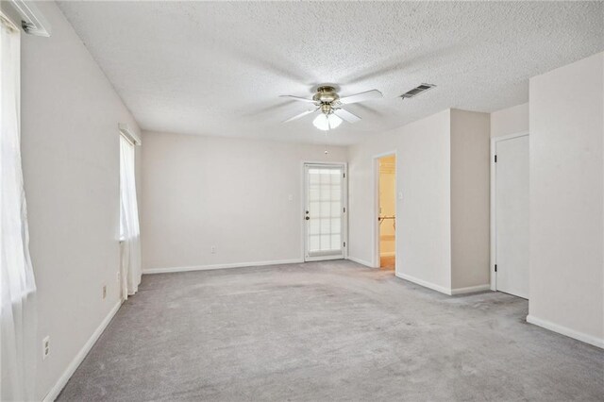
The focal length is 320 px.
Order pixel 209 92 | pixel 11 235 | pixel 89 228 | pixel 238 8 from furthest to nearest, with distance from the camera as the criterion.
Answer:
pixel 209 92, pixel 89 228, pixel 238 8, pixel 11 235

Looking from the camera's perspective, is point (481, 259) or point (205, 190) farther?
point (205, 190)

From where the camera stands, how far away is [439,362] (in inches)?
92.9

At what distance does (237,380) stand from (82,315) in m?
1.32

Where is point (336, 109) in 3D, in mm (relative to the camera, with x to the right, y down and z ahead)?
(375, -992, 3453)

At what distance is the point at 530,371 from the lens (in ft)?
7.36

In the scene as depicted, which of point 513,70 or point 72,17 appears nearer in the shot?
point 72,17

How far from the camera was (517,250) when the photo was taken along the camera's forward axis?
397 centimetres

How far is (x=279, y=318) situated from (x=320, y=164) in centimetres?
383

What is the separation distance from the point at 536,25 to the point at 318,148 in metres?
4.52

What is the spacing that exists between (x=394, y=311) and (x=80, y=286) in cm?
295

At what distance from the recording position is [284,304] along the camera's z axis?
12.3 feet

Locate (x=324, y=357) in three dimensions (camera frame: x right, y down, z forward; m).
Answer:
(0.17, 1.21, 2.46)

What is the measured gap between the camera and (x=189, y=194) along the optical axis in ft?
18.3

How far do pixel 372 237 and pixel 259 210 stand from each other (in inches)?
85.7

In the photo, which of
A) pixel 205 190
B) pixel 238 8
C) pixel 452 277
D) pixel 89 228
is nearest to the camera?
pixel 238 8

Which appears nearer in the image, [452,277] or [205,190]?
[452,277]

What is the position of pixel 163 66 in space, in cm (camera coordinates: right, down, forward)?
(-122, -118, 279)

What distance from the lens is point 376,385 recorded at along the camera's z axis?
6.82 feet

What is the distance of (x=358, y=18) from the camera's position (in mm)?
2078

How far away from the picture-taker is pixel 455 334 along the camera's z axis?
2.87 meters

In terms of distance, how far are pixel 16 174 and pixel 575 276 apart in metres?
3.96

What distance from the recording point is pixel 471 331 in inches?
115
